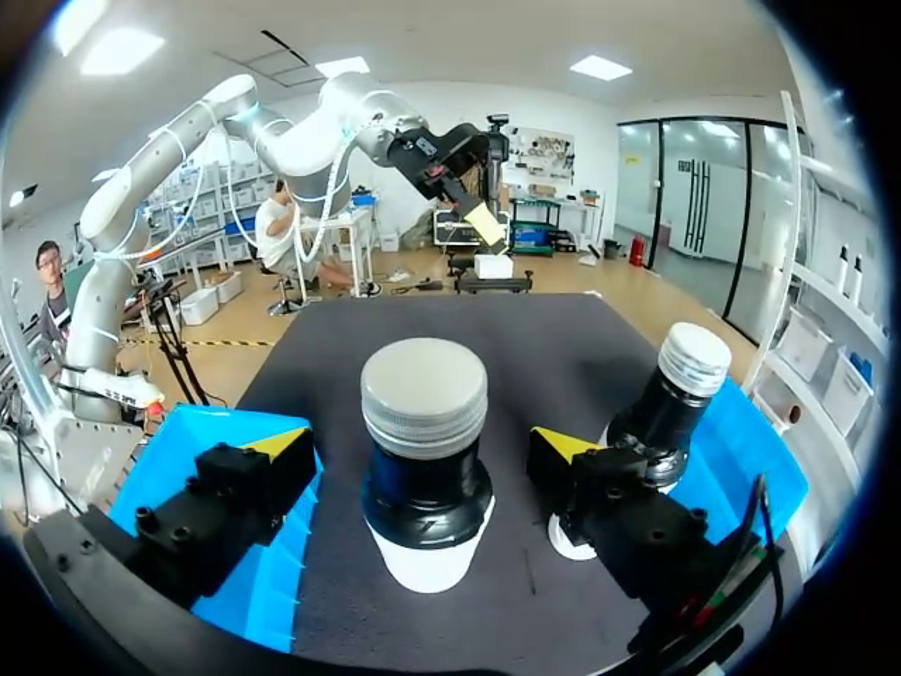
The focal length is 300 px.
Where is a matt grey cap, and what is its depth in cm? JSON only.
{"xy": [424, 386], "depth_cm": 8.4}
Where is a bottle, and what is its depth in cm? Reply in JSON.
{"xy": [427, 489], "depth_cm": 9.2}
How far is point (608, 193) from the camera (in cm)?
379.4
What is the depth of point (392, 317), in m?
0.55
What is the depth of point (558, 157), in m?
3.57
